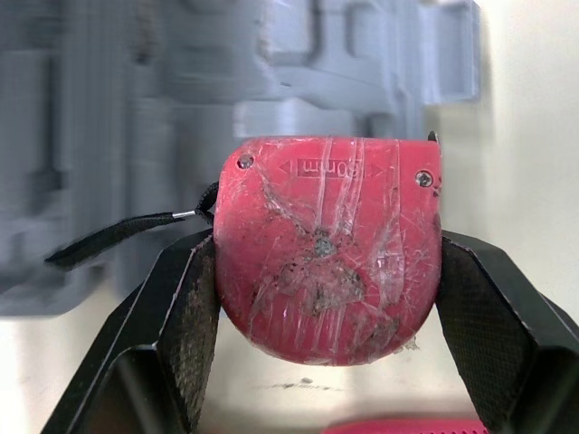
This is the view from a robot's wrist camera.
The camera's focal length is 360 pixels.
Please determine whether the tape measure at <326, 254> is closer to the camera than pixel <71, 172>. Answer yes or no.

Yes.

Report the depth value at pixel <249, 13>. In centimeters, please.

15.5 cm.

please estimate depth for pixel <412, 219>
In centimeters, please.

8.5 cm.

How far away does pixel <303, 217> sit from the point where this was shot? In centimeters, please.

8.5 cm.

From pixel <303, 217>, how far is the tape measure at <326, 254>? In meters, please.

0.010 m.

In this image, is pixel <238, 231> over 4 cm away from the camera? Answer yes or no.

Yes.

